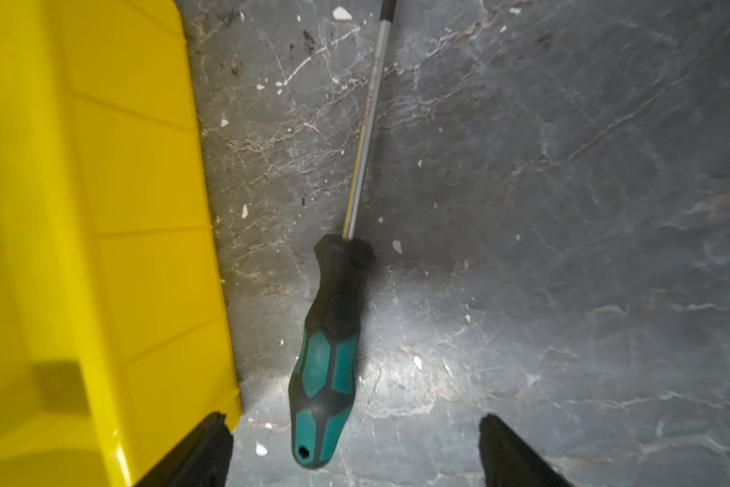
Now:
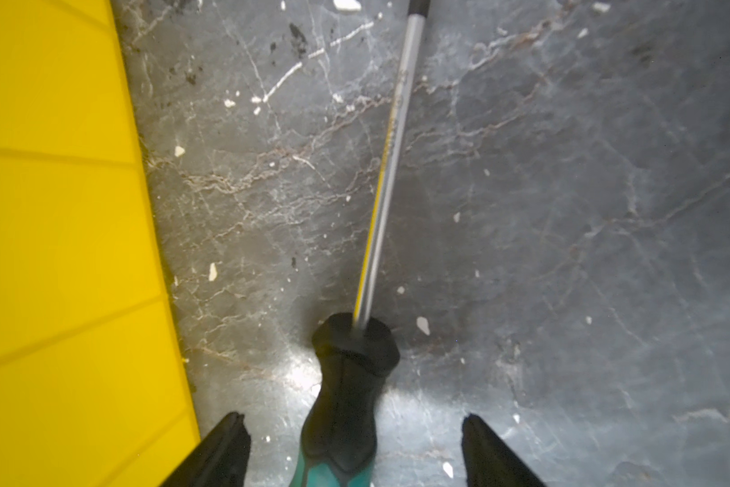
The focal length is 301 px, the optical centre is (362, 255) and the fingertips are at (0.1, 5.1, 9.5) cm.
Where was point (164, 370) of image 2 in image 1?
[208, 281]
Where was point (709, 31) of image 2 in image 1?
[589, 24]
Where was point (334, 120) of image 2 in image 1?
[333, 96]
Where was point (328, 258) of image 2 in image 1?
[328, 197]
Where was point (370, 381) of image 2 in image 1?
[354, 272]
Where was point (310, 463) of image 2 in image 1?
[310, 333]
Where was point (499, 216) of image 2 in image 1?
[450, 161]
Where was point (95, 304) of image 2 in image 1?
[169, 217]
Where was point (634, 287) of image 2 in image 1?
[549, 211]
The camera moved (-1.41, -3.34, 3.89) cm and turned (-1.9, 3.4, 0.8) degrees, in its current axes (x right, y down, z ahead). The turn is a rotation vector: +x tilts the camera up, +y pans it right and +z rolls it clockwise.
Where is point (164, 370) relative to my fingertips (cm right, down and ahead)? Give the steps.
Match in image 1: (208, 281)
Lens distortion: small
With the camera's turn undone = (208, 281) rotated by (1.9, -3.4, -0.8) degrees = (185, 274)
Disparity in y = 274 - 370 = -96 px
Pixels from centre = 274 - 255 = 19 px
Depth = (focal length * move down - pixels from centre * move ahead) / disparity = (301 * (-3.34) - 19 * 3.89) / (-96) = (-1005.34 - 73.91) / (-96) = -1079.25 / (-96) = 11.2 cm
Right of the camera: about -7.4 cm
Down from the camera: about 4.0 cm
Offset = (right, down, depth) - fingertips = (-7.4, 4.0, 11.2) - (0.1, 5.1, 9.5) = (-7.5, -1.1, 1.7) cm
Between the fingers? no
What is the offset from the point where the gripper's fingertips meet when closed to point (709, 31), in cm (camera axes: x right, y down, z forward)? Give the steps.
Match in image 1: (589, 24)
Lens distortion: small
With the camera's turn undone = (589, 24) rotated by (1.9, -3.4, -0.8) degrees = (564, 15)
Disparity in x = 564 - 709 = -145 px
Pixels from centre = 564 - 362 = 202 px
Depth = (focal length * move right - pixels from centre * move ahead) / disparity = (301 * (-1.41) - 202 * 3.89) / (-145) = (-424.41 - 785.78) / (-145) = -1210.19 / (-145) = 8.3 cm
Right of the camera: about 9.7 cm
Down from the camera: about -5.8 cm
Offset = (right, down, depth) - fingertips = (9.7, -5.8, 8.3) - (0.1, 5.1, 9.5) = (9.6, -10.9, -1.2) cm
Between the fingers? no
